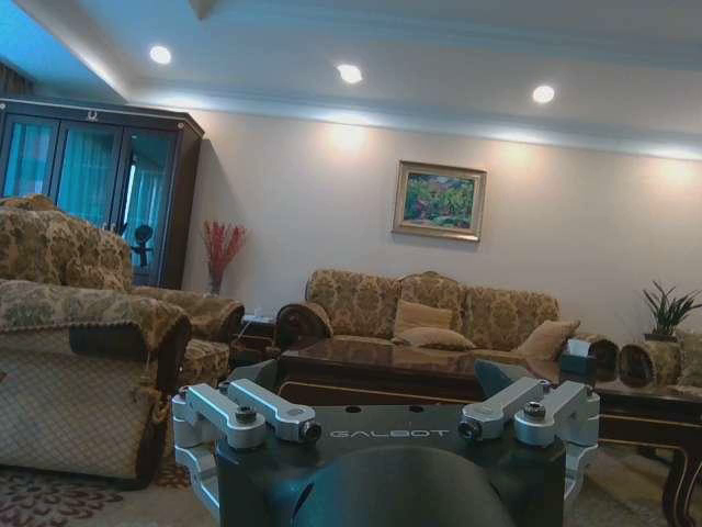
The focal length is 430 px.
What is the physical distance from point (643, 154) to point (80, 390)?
4.601 metres

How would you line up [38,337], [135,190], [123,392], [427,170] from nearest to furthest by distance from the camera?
1. [38,337]
2. [123,392]
3. [135,190]
4. [427,170]

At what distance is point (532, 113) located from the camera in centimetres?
385.0

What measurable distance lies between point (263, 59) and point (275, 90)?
49.6cm

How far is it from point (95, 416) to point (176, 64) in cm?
316.5

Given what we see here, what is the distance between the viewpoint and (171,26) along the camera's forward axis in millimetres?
3101

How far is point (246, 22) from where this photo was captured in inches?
116.94

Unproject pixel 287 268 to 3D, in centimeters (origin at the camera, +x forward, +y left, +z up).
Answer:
(383.1, 59.2, 2.4)

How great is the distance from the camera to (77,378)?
4.903 ft

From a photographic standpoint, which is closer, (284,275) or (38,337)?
(38,337)

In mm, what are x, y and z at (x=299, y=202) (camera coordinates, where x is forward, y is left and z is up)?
(3884, 493, 615)

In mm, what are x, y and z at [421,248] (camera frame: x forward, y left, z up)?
(3862, -594, 200)

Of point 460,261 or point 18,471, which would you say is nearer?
point 18,471

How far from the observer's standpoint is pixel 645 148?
3928mm

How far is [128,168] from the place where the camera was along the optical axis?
3.500 metres

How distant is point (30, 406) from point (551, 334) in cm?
300.2

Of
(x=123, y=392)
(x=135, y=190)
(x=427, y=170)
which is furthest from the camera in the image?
(x=427, y=170)

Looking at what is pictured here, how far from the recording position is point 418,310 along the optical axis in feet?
11.281

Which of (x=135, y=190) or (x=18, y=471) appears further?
(x=135, y=190)

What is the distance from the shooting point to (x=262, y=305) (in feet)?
12.398

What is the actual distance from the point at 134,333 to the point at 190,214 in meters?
2.660

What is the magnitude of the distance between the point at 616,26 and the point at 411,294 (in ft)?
7.490

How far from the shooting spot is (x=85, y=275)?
188.7 cm
